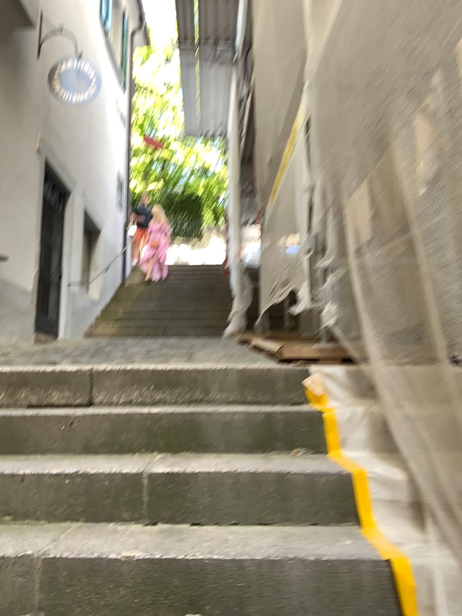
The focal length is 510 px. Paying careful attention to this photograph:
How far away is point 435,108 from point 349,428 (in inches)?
46.2

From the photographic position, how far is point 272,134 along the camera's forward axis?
4.37m

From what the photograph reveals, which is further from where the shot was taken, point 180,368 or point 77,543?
point 180,368

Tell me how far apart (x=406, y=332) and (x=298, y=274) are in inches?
66.8

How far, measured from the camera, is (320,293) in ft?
8.52

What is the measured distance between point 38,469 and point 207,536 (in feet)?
2.08

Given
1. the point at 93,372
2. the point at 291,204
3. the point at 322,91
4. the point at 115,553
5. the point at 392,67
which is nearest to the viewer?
the point at 115,553

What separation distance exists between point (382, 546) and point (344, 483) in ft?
0.85

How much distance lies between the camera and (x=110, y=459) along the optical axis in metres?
1.76

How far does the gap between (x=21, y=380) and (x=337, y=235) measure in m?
1.51

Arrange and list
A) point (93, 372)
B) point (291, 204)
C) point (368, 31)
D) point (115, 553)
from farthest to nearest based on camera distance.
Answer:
point (291, 204)
point (93, 372)
point (368, 31)
point (115, 553)

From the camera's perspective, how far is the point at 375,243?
5.91 ft

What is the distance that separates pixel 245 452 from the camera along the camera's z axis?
1895 millimetres

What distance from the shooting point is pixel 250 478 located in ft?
5.42

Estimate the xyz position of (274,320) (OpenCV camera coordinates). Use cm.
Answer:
(37, 12, 446)

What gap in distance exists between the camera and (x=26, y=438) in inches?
79.0

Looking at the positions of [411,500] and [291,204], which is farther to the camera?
[291,204]

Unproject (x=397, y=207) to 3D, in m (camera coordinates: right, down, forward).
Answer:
(0.53, -0.32, 1.64)

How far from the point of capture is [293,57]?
375 cm

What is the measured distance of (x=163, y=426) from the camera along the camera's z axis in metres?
2.02

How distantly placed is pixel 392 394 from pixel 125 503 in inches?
36.6

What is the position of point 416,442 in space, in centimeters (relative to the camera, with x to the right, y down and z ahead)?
(55, 41, 153)

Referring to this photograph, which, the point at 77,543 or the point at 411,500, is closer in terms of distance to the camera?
the point at 77,543
